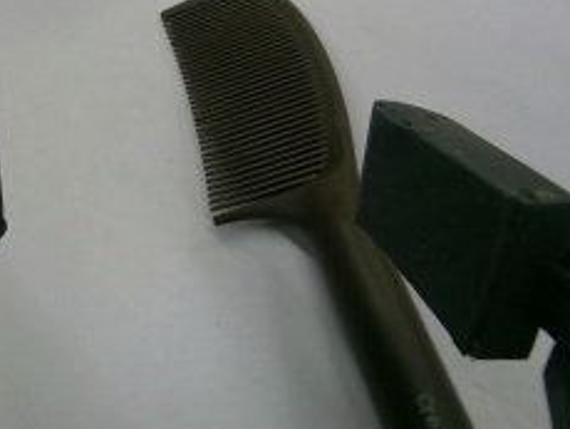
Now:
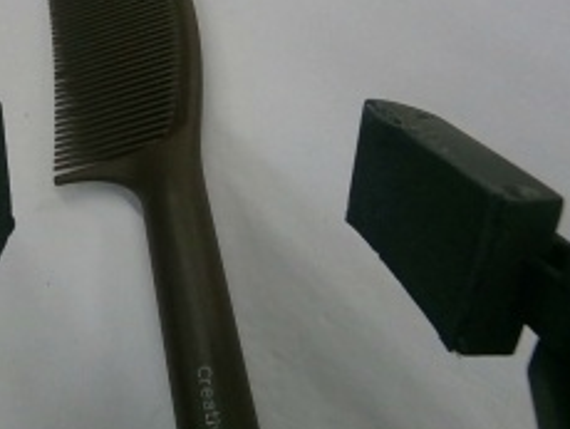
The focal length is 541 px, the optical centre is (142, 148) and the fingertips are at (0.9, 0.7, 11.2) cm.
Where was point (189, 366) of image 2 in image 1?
[408, 395]
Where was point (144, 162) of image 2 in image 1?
[305, 197]
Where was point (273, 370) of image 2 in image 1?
[476, 402]
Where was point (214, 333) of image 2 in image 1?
[422, 364]
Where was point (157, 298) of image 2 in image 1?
[345, 333]
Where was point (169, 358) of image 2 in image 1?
[375, 391]
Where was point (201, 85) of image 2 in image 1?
[349, 125]
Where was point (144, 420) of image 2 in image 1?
out of view
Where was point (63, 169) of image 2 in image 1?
[220, 210]
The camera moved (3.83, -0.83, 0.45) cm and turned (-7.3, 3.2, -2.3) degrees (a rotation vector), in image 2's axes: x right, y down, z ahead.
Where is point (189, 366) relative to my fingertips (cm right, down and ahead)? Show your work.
Same point in image 1: (408, 395)
Lens distortion: small
Without the rotation = (408, 395) rotated by (7.3, -3.2, 2.3) degrees = (352, 320)
Parallax in x = 352 - 189 = 163 px
Pixels from centre = 352 - 142 = 210 px
Depth = (focal length * move right - pixels from centre * move ahead) / parallax = (541 * 3.83 - 210 * 0.45) / 163 = (2072.03 - 94.5) / 163 = 1977.53 / 163 = 12.1 cm
Right of the camera = (x - centre x) * depth / focal length = (189 - 142) * 12.1 / 541 = 1.1 cm
Down from the camera = (y - centre y) * depth / focal length = (366 - 148) * 12.1 / 541 = 4.9 cm
From the fingertips = (right, down, depth) - fingertips = (1.1, 4.9, 12.1) - (0.9, 0.7, 11.2) = (0.2, 4.2, 0.9) cm
Would closing now pinch that exact spot? no
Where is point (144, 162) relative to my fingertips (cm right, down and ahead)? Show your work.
Same point in image 1: (305, 197)
Lens distortion: small
Without the rotation = (305, 197) rotated by (7.3, -3.2, 2.3) degrees = (271, 133)
Parallax in x = 271 - 144 = 127 px
Pixels from centre = 271 - 142 = 129 px
Depth = (focal length * move right - pixels from centre * move ahead) / parallax = (541 * 3.83 - 129 * 0.45) / 127 = (2072.03 - 58.05) / 127 = 2013.98 / 127 = 15.9 cm
Right of the camera = (x - centre x) * depth / focal length = (144 - 142) * 15.9 / 541 = 0.1 cm
Down from the camera = (y - centre y) * depth / focal length = (162 - 148) * 15.9 / 541 = 0.4 cm
From the fingertips = (right, down, depth) - fingertips = (0.1, 0.4, 15.9) - (0.9, 0.7, 11.2) = (-0.8, -0.3, 4.7) cm
Would closing now pinch that exact spot? no
